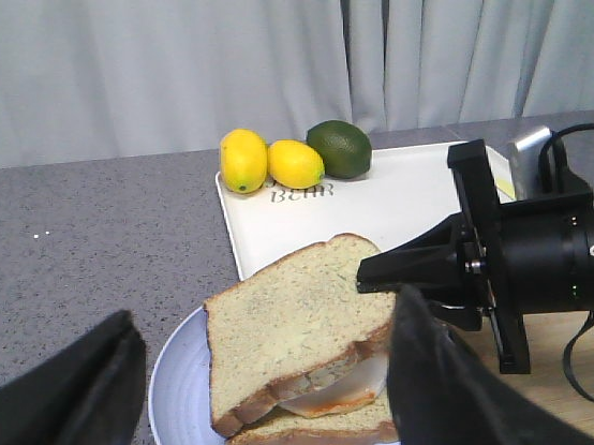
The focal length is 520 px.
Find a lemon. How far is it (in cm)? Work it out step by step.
Pixel: (241, 147)
Endpoints: (243, 129), (243, 192)
Size in pixels = 192 − 129 = 63 px
Actual size ≈ 7.8 cm
Distance from the camera = focal length × actual size ÷ size in pixels = 520 × 7.8 ÷ 63 = 64.4 cm
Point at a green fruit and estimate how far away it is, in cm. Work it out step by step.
Pixel: (344, 147)
Endpoints: (326, 121), (359, 175)
Size in pixels = √((359 − 326)² + (175 − 121)²) = 63 px
Actual size ≈ 7.9 cm
Distance from the camera = focal length × actual size ÷ size in pixels = 520 × 7.9 ÷ 63 = 65.2 cm
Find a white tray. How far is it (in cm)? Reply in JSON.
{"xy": [406, 193], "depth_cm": 63.9}
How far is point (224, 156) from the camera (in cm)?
62.4
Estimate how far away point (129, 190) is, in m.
0.659
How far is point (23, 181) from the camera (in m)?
0.679
